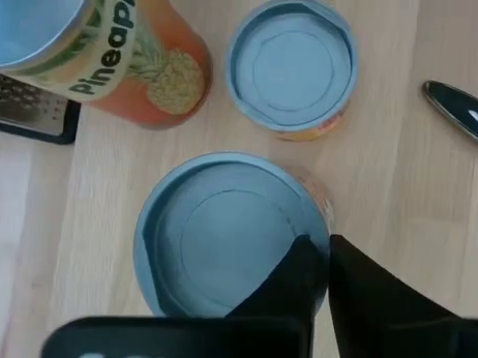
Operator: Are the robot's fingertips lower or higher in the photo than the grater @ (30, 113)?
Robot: lower
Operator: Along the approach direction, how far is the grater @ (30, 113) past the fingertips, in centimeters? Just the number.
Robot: 13.4
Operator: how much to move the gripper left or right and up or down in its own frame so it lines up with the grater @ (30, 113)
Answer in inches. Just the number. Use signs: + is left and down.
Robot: 7.4, -1.1
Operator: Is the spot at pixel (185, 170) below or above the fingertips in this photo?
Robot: above
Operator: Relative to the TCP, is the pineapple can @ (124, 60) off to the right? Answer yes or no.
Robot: no
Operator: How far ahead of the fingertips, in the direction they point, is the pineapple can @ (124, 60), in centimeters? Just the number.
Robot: 3.8
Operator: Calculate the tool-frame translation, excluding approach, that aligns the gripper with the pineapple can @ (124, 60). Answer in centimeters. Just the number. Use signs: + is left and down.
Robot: 7.2, -5.8
